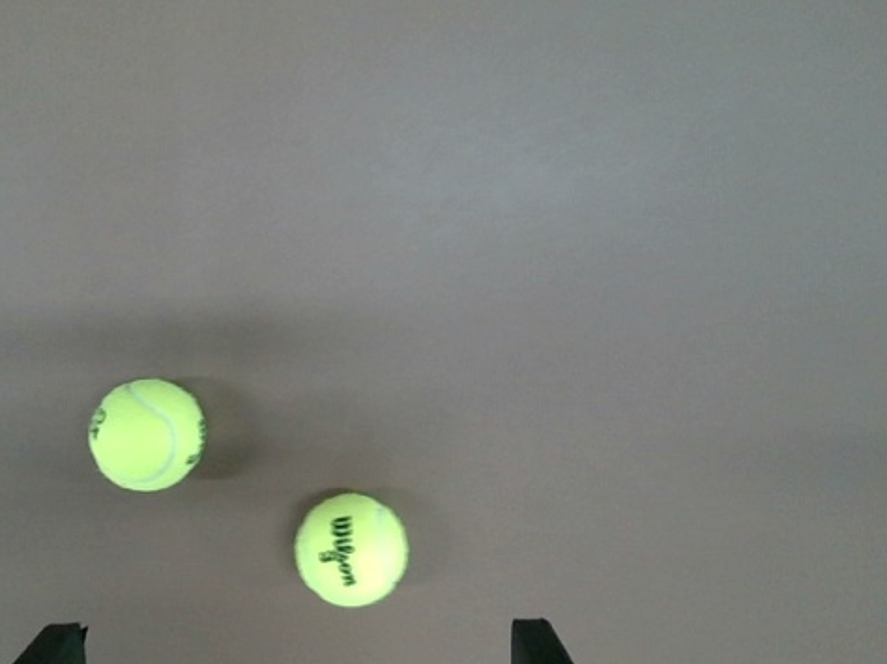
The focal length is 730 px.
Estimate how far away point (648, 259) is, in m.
0.45
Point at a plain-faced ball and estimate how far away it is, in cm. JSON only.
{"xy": [146, 434], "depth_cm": 41.5}
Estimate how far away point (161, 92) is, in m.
0.43
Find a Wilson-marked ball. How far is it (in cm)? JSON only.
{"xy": [352, 552], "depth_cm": 42.5}
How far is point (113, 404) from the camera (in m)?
0.42
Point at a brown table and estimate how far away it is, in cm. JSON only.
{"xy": [530, 165], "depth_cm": 43.5}
